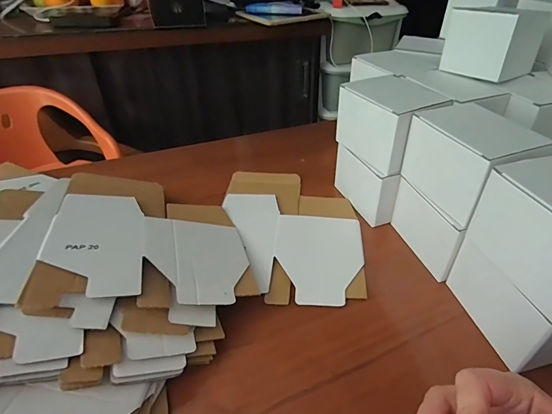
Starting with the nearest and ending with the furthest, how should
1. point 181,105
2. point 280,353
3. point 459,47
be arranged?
point 280,353 → point 459,47 → point 181,105

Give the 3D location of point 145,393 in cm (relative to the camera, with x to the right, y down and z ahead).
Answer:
(-10.4, 15.0, 29.5)

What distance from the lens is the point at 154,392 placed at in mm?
304

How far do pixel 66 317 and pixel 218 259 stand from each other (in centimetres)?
14.7

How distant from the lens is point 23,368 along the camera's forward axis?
268 mm

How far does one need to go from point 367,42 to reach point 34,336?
1221 mm

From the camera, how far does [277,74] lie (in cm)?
126.5

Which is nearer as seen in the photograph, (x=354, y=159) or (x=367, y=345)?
(x=367, y=345)

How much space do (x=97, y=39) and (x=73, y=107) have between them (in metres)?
0.249

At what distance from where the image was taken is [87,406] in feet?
0.889

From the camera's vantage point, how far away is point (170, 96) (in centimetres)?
116.2

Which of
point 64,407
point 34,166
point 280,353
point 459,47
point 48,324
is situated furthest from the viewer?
point 34,166

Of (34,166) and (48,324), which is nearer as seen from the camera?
(48,324)

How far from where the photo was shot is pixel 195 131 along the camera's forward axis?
124.3cm

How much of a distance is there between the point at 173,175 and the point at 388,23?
104.3 cm

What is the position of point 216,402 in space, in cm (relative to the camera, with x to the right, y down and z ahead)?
(-5.0, 16.9, 31.0)

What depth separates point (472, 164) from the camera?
32.2cm

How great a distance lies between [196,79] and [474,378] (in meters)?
1.153

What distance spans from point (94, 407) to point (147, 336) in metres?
0.058

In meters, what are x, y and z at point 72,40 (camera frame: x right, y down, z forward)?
(-0.534, -0.442, 0.987)

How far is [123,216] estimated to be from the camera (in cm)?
42.5

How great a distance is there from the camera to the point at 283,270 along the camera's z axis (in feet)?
1.364

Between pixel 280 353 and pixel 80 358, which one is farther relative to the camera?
pixel 280 353
